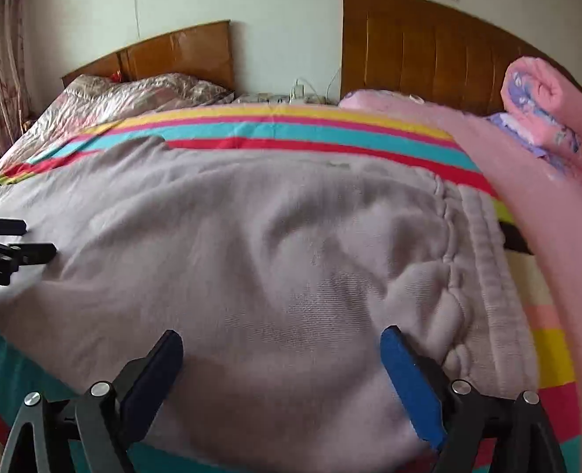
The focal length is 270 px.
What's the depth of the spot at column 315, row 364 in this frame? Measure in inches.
4.4
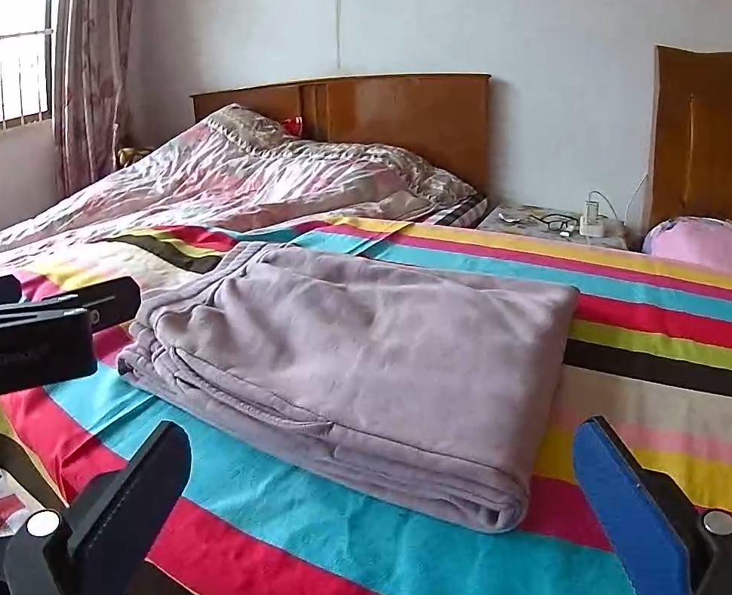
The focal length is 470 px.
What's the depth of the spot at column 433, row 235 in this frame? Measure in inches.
27.0
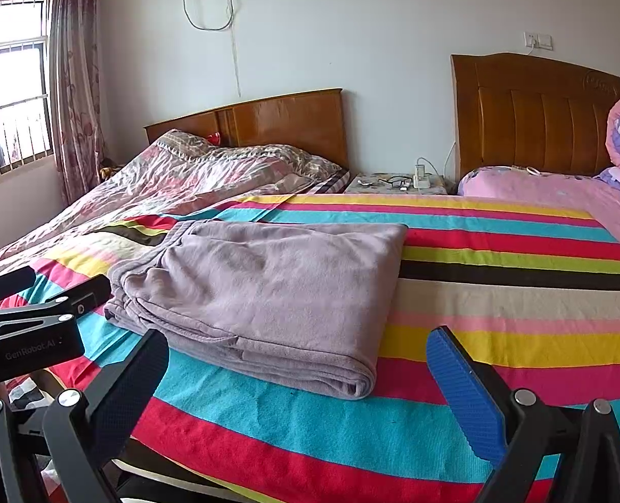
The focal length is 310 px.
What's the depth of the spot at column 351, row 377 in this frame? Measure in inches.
8.5
